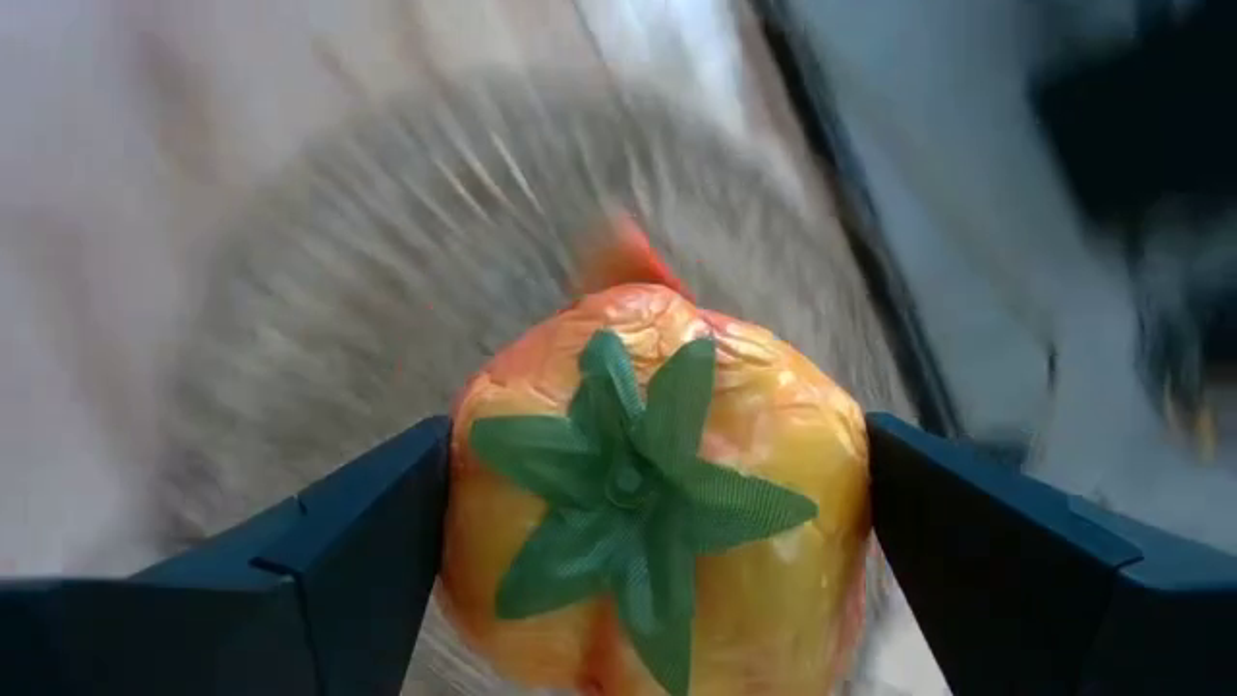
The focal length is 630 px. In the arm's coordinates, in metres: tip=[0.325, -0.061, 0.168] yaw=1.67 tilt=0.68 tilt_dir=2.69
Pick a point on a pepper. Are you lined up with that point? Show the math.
Pepper: pixel (656, 486)
Where the gripper would land, going straight down: (677, 455)
Offset right in the picture ≈ -0.013 m
Offset up in the picture ≈ -0.005 m
Picture right, in the arm's axes = (cos(yaw), sin(yaw)) = (cos(1.67), sin(1.67)) = (-0.099, 0.995)
Picture up, in the arm's axes = (-sin(yaw), cos(yaw)) = (-0.995, -0.099)
Move = offset right × picture right + offset up × picture up = -0.013 × (-0.099, 0.995) + (-0.005) × (-0.995, -0.099) = (0.006, -0.012) m
Target = tip + move = (0.325, -0.061) + (0.006, -0.012) = (0.331, -0.073) m
Distance to move = √(0.006² + (-0.012)²) = 0.013 m
Lined up (within 0.02 m)? 0.013 < 0.02, so yes
